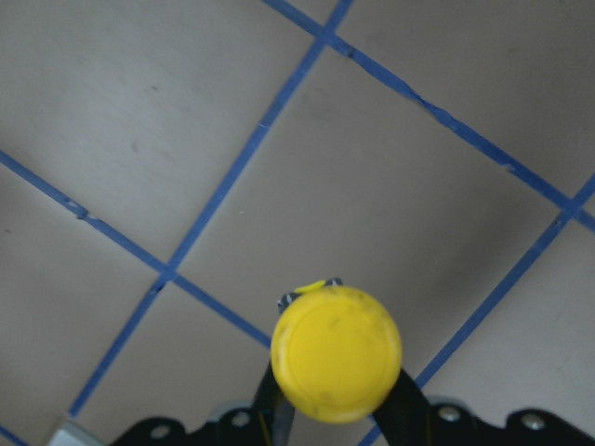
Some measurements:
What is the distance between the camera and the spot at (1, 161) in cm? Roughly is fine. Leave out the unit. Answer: 39
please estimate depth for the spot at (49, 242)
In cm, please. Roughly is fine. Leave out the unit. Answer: 40
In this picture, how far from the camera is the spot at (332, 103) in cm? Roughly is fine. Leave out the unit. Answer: 34
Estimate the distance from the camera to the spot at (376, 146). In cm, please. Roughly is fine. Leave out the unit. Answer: 35
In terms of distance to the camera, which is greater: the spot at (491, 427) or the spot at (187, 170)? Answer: spot at (187, 170)
